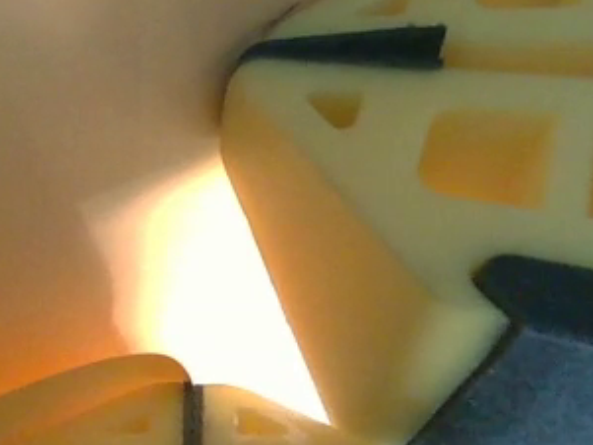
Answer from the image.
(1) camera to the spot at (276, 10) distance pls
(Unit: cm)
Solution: Estimated at 8 cm.
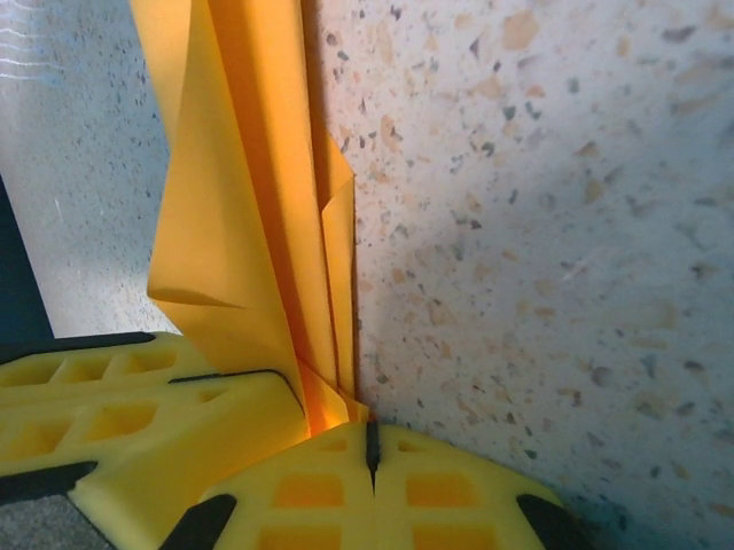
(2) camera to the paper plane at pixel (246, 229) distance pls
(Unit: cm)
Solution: Estimated at 8 cm.
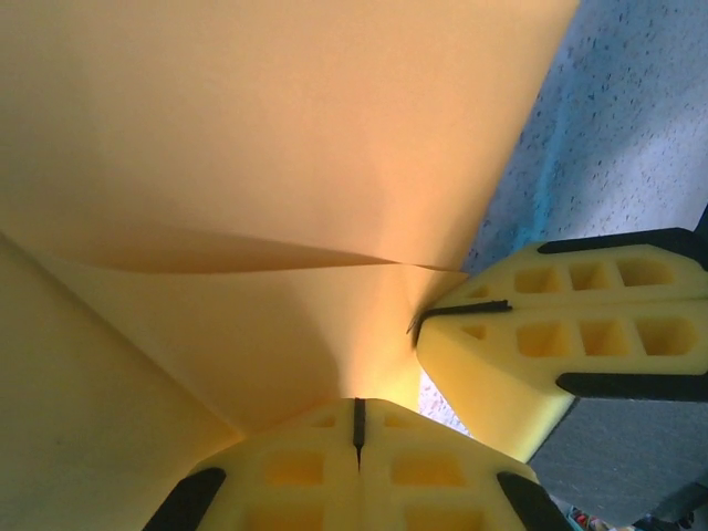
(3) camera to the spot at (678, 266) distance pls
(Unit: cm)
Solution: Estimated at 10 cm.
